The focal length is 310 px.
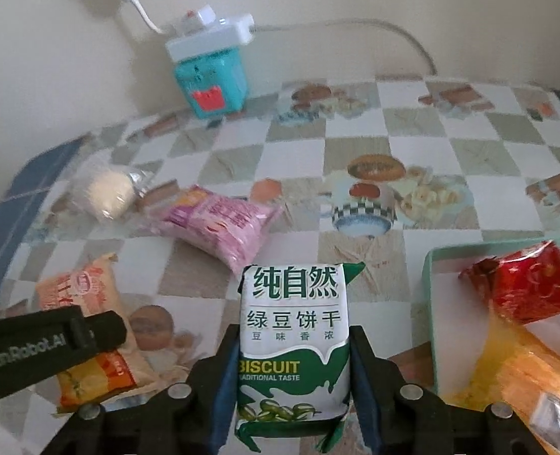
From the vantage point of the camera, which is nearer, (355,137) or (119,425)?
(119,425)

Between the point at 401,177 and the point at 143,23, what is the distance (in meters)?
0.42

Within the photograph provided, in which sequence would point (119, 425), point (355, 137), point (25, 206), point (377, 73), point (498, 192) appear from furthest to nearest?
point (25, 206)
point (377, 73)
point (355, 137)
point (498, 192)
point (119, 425)

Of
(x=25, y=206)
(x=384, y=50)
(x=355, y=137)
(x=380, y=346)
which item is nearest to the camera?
(x=380, y=346)

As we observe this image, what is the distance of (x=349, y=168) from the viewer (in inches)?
11.22

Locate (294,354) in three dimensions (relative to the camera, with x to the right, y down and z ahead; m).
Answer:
(0.005, 0.044, 0.101)

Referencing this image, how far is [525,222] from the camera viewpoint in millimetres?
205

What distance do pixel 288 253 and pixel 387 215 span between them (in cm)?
8.7

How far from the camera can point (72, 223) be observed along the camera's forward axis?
1.131ft

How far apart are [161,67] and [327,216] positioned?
0.38 meters

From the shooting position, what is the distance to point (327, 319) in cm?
10.8

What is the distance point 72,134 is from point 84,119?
2.33 inches

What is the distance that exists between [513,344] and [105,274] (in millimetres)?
224

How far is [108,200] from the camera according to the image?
304mm

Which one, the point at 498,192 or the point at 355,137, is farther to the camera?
the point at 355,137

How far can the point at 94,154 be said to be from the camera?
45.3cm

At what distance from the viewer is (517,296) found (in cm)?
13.5

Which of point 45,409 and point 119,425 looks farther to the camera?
point 45,409

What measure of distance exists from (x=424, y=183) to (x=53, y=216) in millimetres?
483

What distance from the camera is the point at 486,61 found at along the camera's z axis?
33.9 centimetres

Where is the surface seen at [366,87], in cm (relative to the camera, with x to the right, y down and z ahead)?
(11.4, -19.1, 37.7)

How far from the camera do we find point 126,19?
13.97 inches

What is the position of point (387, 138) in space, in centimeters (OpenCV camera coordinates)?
(11.1, -9.5, 30.3)
